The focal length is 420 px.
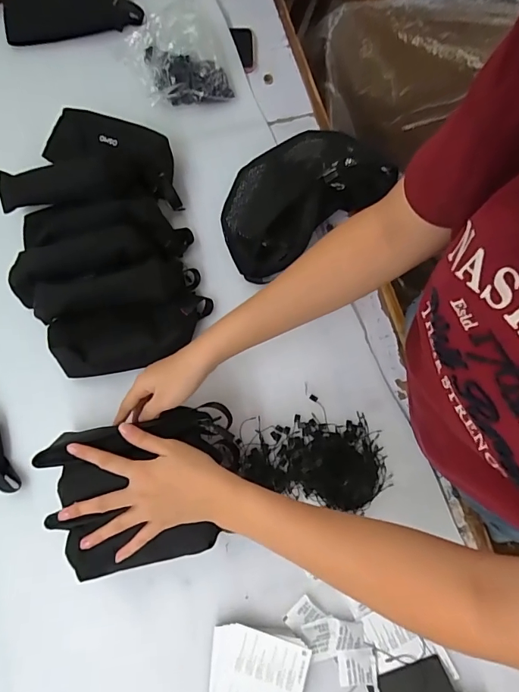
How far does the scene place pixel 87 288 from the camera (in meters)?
0.487

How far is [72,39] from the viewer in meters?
0.616

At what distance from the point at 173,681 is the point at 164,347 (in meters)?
0.388

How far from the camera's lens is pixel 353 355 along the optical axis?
0.592 meters

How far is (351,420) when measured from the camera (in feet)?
1.879

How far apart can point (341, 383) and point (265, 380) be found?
102mm

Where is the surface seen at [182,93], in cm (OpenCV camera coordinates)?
(-11.7, -37.3, 60.8)

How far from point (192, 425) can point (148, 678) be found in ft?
0.990

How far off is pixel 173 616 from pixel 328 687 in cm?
19.2

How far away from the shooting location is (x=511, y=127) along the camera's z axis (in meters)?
0.249

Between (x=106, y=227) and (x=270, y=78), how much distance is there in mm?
397

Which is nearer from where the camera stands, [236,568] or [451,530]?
[236,568]

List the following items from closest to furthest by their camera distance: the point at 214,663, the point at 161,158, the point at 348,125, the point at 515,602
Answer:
the point at 515,602 → the point at 214,663 → the point at 161,158 → the point at 348,125

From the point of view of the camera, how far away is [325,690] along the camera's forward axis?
0.502 meters

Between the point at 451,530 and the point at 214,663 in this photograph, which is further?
the point at 451,530

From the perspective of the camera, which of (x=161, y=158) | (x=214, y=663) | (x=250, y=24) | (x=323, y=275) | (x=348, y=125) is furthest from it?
(x=348, y=125)

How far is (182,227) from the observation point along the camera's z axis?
0.590 m

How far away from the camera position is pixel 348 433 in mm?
566

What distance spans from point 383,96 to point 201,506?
1.087 meters

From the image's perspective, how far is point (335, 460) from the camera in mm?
552

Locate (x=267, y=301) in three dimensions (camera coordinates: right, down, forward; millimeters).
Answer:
(4, -44, 418)

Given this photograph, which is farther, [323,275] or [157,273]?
[157,273]

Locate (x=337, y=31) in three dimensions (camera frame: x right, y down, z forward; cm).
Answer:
(16.1, -68.4, 93.5)
